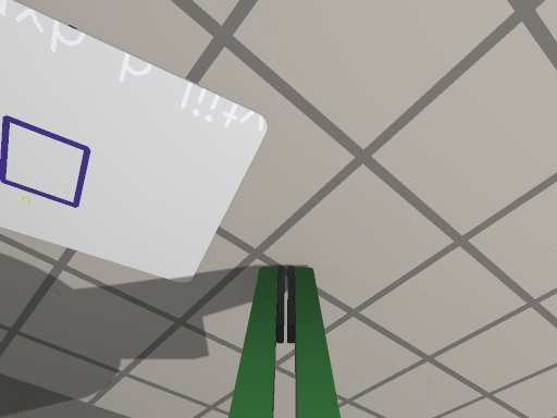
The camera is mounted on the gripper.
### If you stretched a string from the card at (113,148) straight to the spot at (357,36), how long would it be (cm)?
It comes to 5.4 centimeters.

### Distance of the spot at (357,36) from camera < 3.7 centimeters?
No.

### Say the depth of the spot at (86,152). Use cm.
8.0 centimeters, roughly.

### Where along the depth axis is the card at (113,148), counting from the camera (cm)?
Roughly 7.9 centimeters.

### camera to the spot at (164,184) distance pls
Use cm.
Around 8.4 centimeters.

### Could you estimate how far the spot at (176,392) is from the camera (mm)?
Depth: 139 millimeters.

